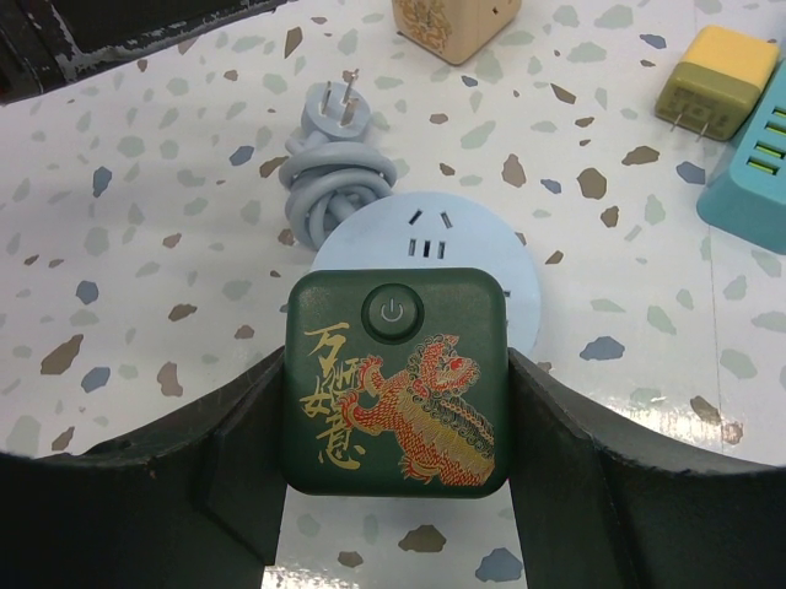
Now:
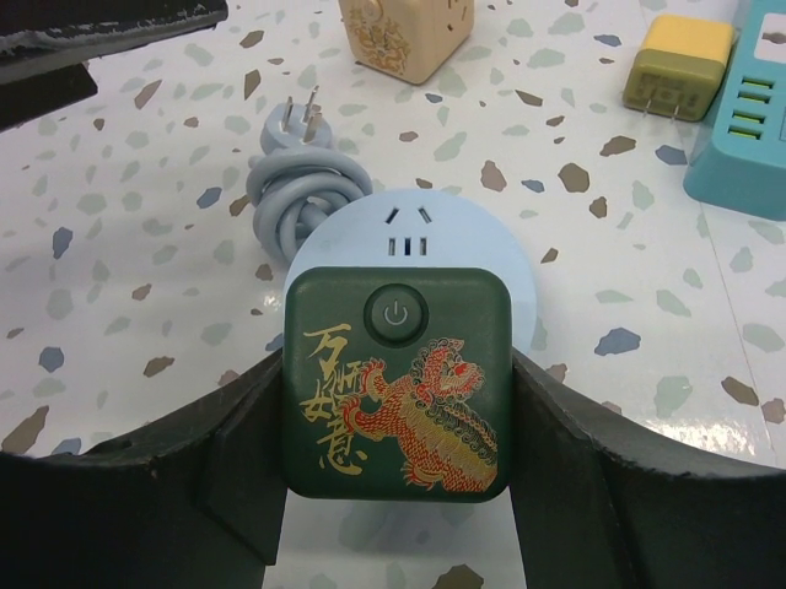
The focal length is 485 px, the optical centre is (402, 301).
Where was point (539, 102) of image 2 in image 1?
[572, 99]
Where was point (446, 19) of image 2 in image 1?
[492, 3]
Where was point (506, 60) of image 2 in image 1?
[547, 50]
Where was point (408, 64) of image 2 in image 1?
[448, 44]
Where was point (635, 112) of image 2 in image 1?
[665, 123]
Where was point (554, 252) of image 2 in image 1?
[559, 254]
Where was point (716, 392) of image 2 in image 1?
[684, 408]
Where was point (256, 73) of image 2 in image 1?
[298, 30]
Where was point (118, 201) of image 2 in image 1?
[156, 148]
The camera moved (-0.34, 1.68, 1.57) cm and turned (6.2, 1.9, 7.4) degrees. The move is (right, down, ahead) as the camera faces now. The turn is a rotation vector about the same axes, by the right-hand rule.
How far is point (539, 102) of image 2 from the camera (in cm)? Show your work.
In image 1: (572, 99)
Lens distortion: small
With the camera's turn undone = (572, 99) rotated by (-6.2, -1.9, -7.4) degrees = (525, 142)
Parallax in y = 142 - 102 = 40 px
Pixels from centre = 142 - 301 = -159 px
Depth = (focal length * move down - pixels from centre * move ahead) / parallax = (485 * 1.68 - (-159) * 1.57) / 40 = (814.8 - (-249.63)) / 40 = 1064.43 / 40 = 26.6 cm
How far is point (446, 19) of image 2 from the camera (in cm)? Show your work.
In image 1: (492, 3)
Lens distortion: small
With the camera's turn undone = (492, 3) rotated by (-6.2, -1.9, -7.4) degrees = (437, 65)
Parallax in y = 65 - 19 = 46 px
Pixels from centre = 65 - 301 = -236 px
Depth = (focal length * move down - pixels from centre * move ahead) / parallax = (485 * 1.68 - (-236) * 1.57) / 46 = (814.8 - (-370.52)) / 46 = 1185.32 / 46 = 25.8 cm
